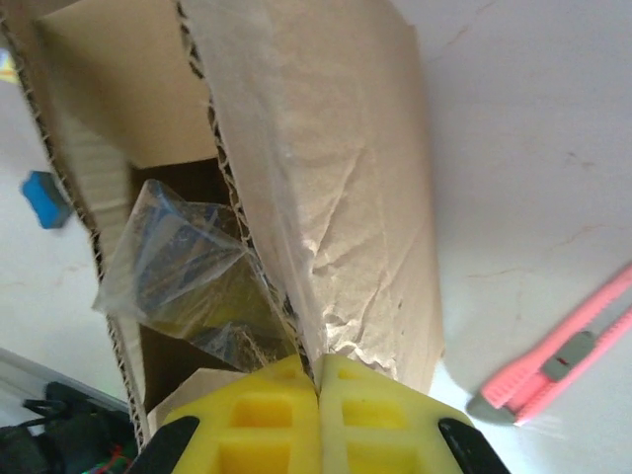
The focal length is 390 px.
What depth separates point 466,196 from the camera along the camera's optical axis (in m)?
0.290

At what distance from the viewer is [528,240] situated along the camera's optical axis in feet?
0.901

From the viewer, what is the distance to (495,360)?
0.288 metres

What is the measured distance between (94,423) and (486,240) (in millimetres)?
462

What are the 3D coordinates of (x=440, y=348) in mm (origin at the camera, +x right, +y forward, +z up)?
(97, 294, -85)

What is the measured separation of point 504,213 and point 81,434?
1.578ft

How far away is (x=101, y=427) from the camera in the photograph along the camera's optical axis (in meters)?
0.443

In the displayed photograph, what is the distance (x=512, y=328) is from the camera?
28.2 cm

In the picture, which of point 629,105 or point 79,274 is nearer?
point 629,105

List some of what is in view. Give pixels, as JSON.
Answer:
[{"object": "plastic-wrapped packet", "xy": [183, 267]}]

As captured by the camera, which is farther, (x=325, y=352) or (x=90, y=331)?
(x=90, y=331)

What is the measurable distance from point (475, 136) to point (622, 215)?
0.108 m

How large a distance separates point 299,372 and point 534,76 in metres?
0.281

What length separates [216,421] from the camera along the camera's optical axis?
6.3cm

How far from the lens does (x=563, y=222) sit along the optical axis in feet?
0.871

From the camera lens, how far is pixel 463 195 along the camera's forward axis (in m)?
0.291

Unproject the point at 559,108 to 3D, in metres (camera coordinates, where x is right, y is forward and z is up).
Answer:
(0.168, 0.263, 0.088)

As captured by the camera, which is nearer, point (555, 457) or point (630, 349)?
point (630, 349)
